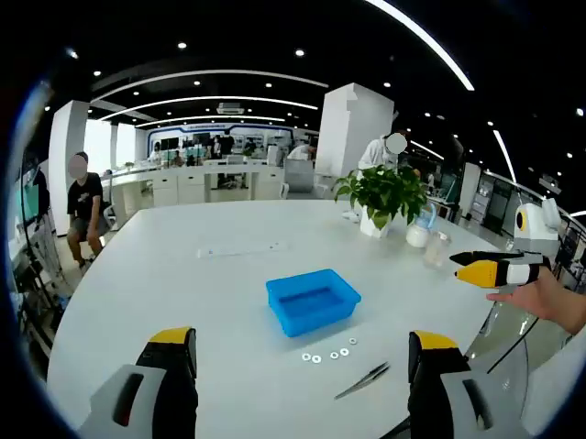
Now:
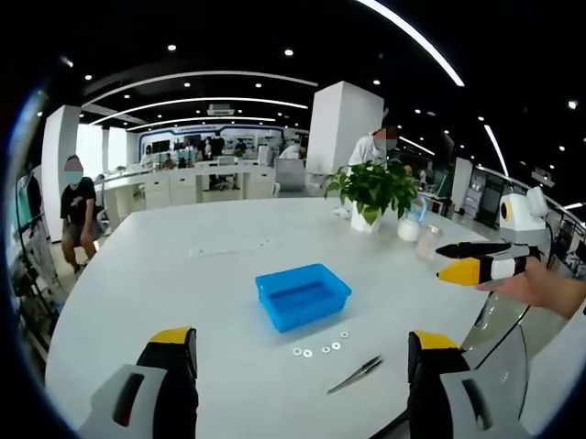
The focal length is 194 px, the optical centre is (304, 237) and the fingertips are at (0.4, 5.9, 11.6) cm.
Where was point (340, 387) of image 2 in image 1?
[347, 392]
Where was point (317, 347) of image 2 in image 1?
[326, 353]
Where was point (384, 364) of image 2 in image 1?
[391, 370]
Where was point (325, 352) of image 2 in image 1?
[333, 358]
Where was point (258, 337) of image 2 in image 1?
[266, 342]
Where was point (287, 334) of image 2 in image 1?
[296, 339]
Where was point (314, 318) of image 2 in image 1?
[323, 324]
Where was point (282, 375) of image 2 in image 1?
[292, 380]
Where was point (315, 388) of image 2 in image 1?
[323, 393]
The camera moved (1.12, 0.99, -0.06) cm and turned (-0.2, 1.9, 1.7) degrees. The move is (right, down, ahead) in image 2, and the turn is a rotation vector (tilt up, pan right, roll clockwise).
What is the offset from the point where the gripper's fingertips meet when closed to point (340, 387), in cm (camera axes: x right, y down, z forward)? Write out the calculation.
Same point in image 1: (347, 392)
Lens distortion: too large to triangulate
Estimated depth ≈ 23.3 cm
Right of the camera ≈ 5.7 cm
Down from the camera ≈ 23.6 cm
Offset = (right, down, depth) - fingertips = (5.7, 23.6, 23.3) - (0.4, 5.9, 11.6) = (5.3, 17.7, 11.7) cm
Would the fingertips close on that exact spot? no
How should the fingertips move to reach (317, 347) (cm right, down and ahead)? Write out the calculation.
Same point in image 1: (326, 353)
Lens distortion: too large to triangulate
Estimated depth ≈ 30.6 cm
Right of the camera ≈ 2.4 cm
Down from the camera ≈ 19.7 cm
Offset = (right, down, depth) - fingertips = (2.4, 19.7, 30.6) - (0.4, 5.9, 11.6) = (2.0, 13.8, 19.0) cm
Would the fingertips close on that exact spot? no
